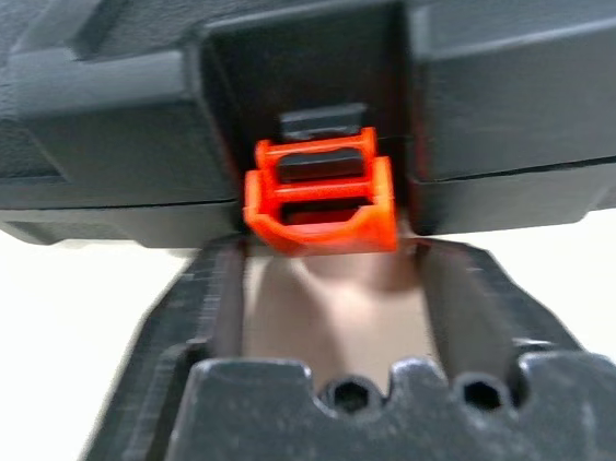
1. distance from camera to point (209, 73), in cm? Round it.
7
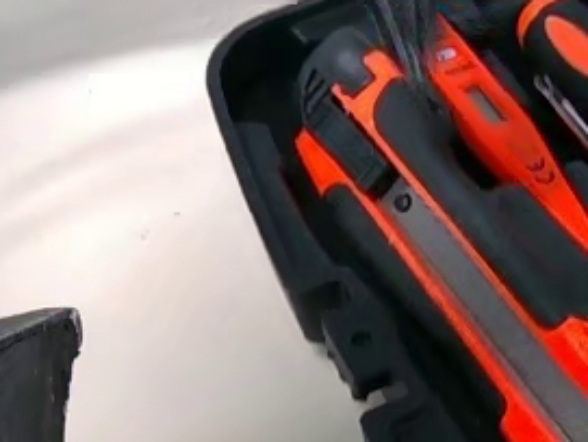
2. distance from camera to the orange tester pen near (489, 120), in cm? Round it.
25
